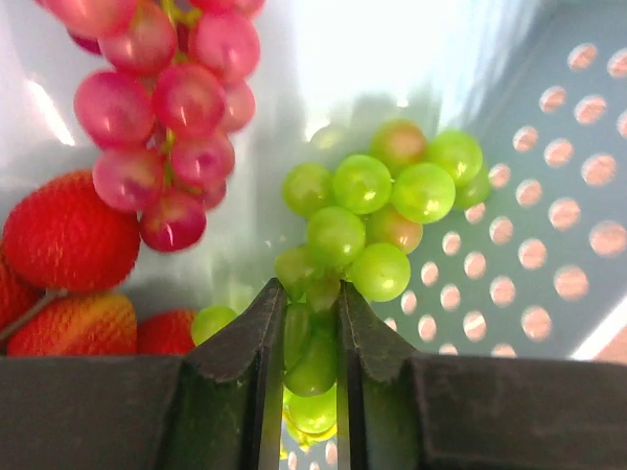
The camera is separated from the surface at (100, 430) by 1.2 inches.
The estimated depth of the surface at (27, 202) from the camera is 4.5 inches.
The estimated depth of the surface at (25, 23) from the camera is 4.6 inches.
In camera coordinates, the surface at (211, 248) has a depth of 6.3 inches.
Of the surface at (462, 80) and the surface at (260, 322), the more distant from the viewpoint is the surface at (462, 80).
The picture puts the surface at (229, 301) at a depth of 6.8 inches.
